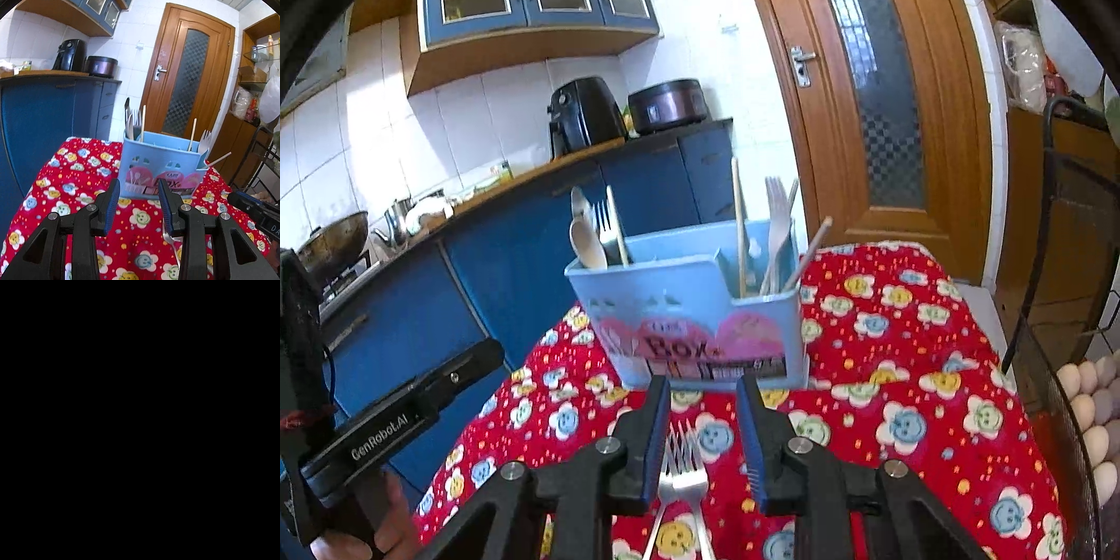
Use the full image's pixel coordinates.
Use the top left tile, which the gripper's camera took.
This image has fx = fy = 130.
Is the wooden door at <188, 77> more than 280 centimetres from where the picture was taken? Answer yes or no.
No.
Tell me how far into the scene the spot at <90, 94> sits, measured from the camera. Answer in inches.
34.1 inches.
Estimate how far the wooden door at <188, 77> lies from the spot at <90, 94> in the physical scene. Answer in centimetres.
100.4 centimetres.
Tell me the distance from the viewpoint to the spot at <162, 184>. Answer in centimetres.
10.4 centimetres.
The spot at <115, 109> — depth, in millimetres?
1490 millimetres.
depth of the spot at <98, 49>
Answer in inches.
48.7 inches.
